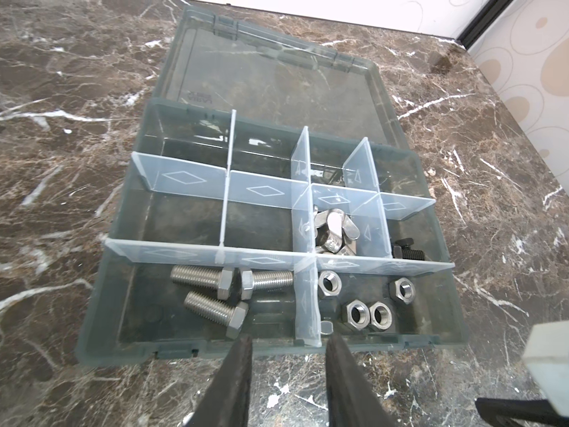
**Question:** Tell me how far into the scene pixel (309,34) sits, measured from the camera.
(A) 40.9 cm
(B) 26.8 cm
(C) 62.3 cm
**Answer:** A

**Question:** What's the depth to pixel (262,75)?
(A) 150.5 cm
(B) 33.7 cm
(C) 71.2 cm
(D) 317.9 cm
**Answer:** B

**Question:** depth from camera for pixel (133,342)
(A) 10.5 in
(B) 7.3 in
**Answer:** B

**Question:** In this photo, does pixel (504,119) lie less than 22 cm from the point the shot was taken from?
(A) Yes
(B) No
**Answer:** B

